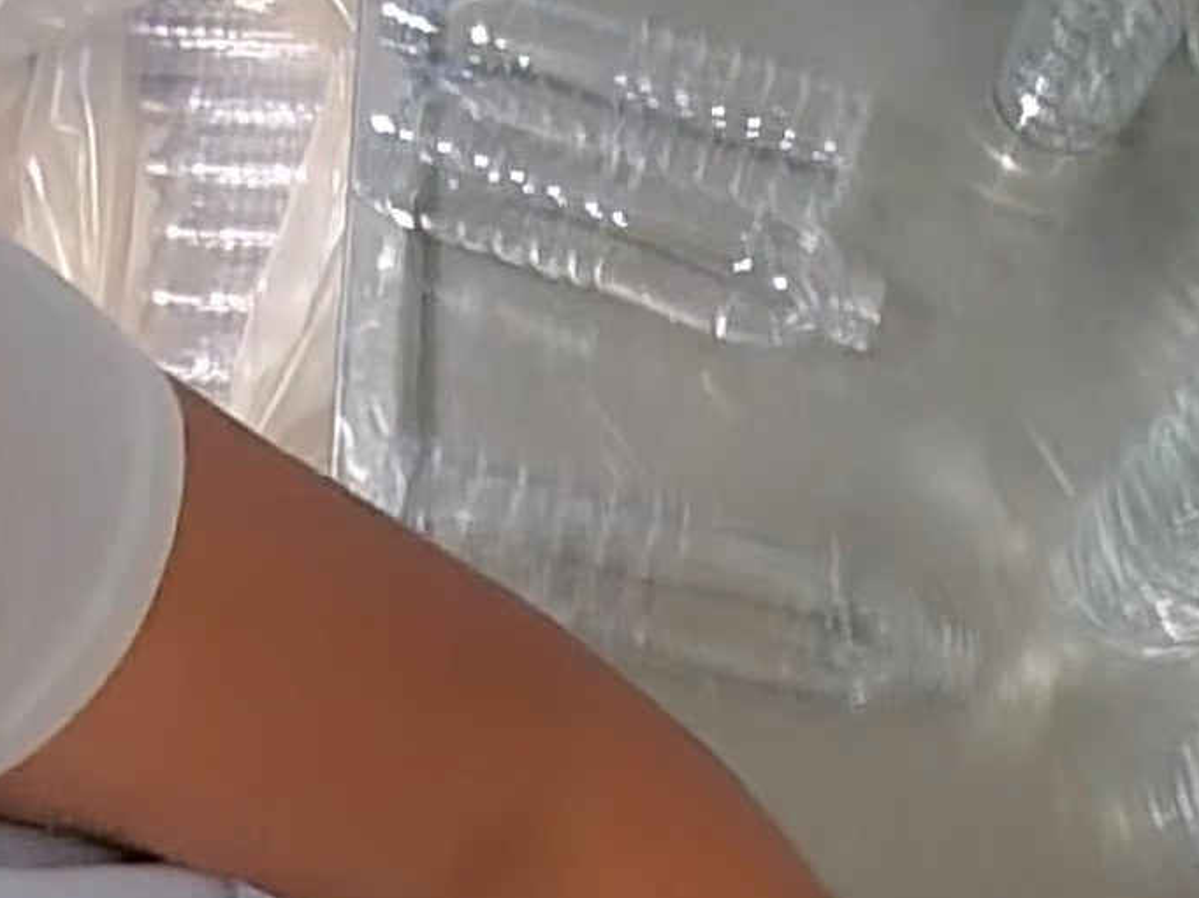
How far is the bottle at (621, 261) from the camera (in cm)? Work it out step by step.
Opposite edges: (376, 147), (879, 328)
Physical size ≈ 21.2 cm
Size in pixels = √((879 − 376)² + (328 − 147)²) = 535 px
Focal length ≈ 1410 px
Depth = focal length × physical size ÷ size in pixels = 1410 × 21.2 ÷ 535 = 55.9 cm
